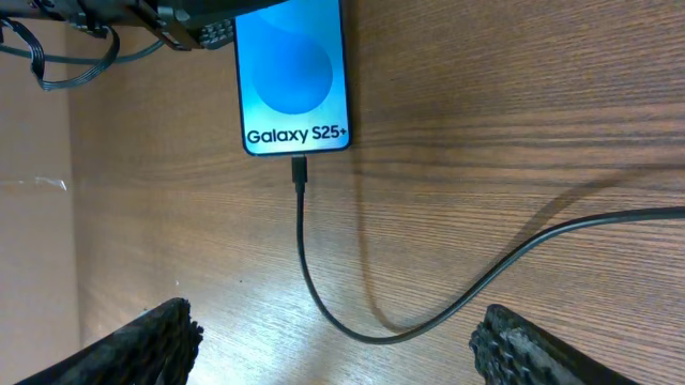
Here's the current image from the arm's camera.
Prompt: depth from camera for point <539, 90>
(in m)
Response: Approximately 0.18 m.

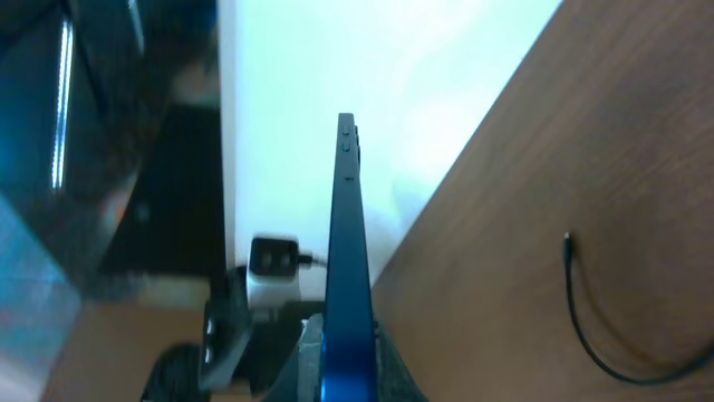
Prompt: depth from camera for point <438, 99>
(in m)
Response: Approximately 0.52 m.

